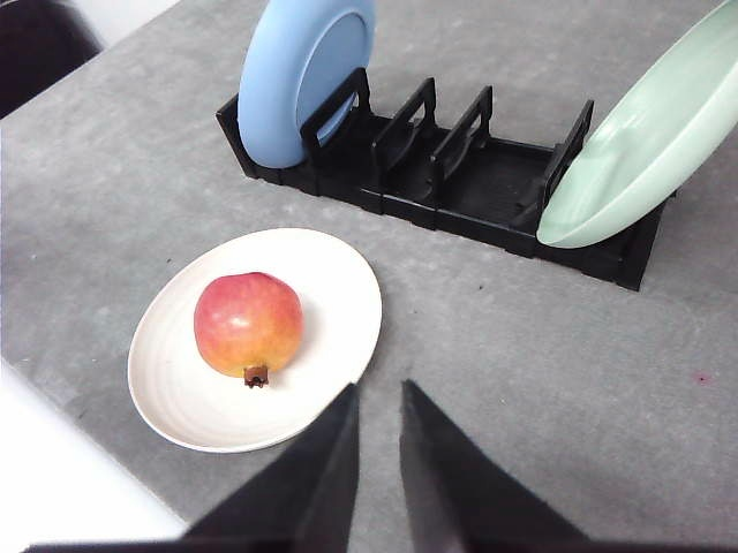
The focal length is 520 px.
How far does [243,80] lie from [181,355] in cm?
22.5

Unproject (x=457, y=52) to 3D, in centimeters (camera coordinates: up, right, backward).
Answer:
(27.6, 9.7, -64.9)

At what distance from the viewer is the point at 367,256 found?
18.29 inches

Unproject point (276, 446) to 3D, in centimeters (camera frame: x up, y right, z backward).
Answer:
(-11.9, -7.1, -36.2)

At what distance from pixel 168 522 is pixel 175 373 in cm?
11.0

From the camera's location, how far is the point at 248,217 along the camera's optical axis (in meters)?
0.529

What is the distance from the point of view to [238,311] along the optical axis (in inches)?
13.53

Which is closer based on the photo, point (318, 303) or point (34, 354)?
point (318, 303)

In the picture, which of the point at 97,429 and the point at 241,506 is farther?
the point at 97,429

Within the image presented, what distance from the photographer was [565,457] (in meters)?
0.325

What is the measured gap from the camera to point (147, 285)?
19.47 inches

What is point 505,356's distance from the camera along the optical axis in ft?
1.234

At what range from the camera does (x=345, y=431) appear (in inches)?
3.86

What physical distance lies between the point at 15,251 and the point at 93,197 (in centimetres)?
9.8

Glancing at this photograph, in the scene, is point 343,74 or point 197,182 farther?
point 197,182

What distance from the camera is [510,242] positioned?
0.429 meters

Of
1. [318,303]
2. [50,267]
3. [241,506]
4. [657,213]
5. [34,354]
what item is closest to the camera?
[241,506]

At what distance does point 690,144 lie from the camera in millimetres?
270

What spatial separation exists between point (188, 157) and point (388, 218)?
27.8 centimetres

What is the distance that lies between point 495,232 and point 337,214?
0.157 m

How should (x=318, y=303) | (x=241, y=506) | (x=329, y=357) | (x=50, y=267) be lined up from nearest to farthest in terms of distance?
1. (x=241, y=506)
2. (x=329, y=357)
3. (x=318, y=303)
4. (x=50, y=267)

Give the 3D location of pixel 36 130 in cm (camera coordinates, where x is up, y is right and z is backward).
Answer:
(20.1, -47.6, -72.7)

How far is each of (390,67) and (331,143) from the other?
7.53 inches
